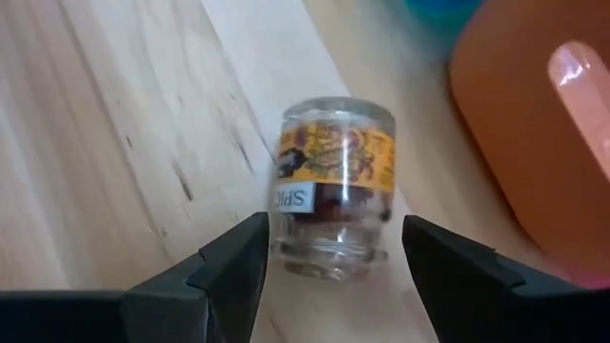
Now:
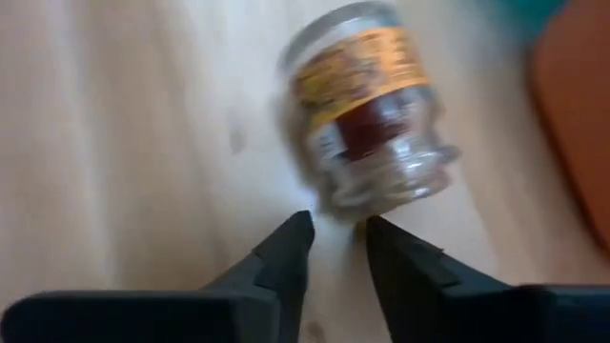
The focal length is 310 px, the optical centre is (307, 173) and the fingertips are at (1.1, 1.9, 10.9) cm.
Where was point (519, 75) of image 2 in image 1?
[438, 87]
